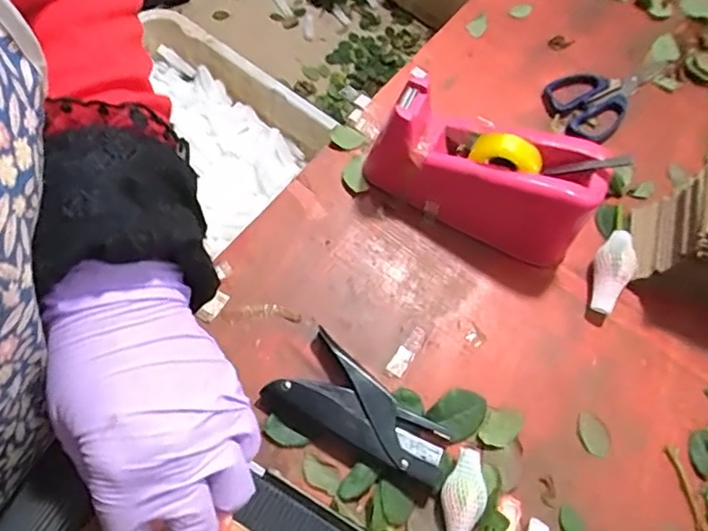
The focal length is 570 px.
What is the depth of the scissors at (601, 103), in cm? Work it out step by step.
Opposite edges: (545, 86), (660, 70)
Actual size across the line of sight ≈ 12.6 cm
Apparent size = √((660 - 545)² + (86 - 70)²) = 116 px
Distance from the camera = focal length · actual size / apparent size = 570 · 12.6 / 116 = 61.9 cm
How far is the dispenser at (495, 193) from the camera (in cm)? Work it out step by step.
Opposite edges: (386, 119), (590, 217)
Actual size across the line of sight ≈ 20.3 cm
Apparent size = √((590 - 386)² + (217 - 119)²) = 226 px
Distance from the camera = focal length · actual size / apparent size = 570 · 20.3 / 226 = 51.2 cm
